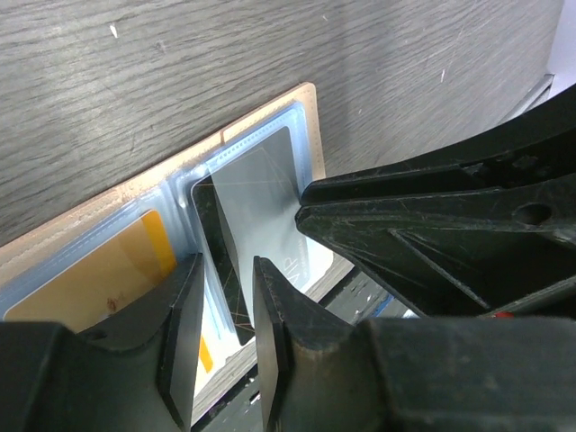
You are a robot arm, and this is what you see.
**Question:** Which way should the end effector shift to line up with the yellow card at x=94, y=270, left or right?
**Answer:** left

